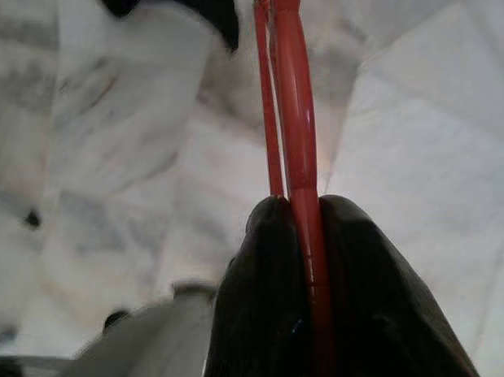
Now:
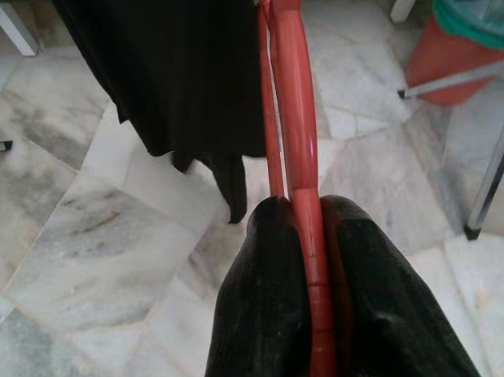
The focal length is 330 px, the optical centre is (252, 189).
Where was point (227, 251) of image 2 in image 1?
[233, 77]
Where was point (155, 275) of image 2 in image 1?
[171, 122]
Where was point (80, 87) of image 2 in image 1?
out of view
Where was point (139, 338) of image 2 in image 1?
[177, 180]
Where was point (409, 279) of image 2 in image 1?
on the gripper
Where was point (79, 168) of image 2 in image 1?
[58, 49]
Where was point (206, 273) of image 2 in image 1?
[219, 104]
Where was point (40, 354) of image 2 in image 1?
[99, 218]
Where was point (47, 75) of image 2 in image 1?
out of view
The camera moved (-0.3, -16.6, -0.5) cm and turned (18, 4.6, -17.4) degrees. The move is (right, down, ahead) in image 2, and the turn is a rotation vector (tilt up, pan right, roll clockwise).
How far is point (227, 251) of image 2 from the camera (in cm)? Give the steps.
Match in image 1: (233, 77)
Lens distortion: small
Without the rotation = (233, 77) rotated by (-18, -4.6, 17.4) degrees = (226, 179)
Parallax in y = 179 - 251 = -72 px
Pixels from centre = 179 - 189 = -10 px
Depth = (focal length * move down - pixels from centre * move ahead) / parallax = (330 * (-16.6) - (-10) * (-0.5)) / (-72) = (-5478 - 5) / (-72) = -5483 / (-72) = 76.2 cm
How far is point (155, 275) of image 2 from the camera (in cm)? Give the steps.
Match in image 1: (171, 122)
Lens distortion: small
Without the rotation = (171, 122) rotated by (-18, -4.6, 17.4) degrees = (153, 200)
Parallax in y = 200 - 275 = -75 px
Pixels from centre = 200 - 189 = 11 px
Depth = (focal length * move down - pixels from centre * move ahead) / parallax = (330 * (-16.6) - 11 * (-0.5)) / (-75) = (-5478 - (-5.5)) / (-75) = -5472.5 / (-75) = 73.0 cm
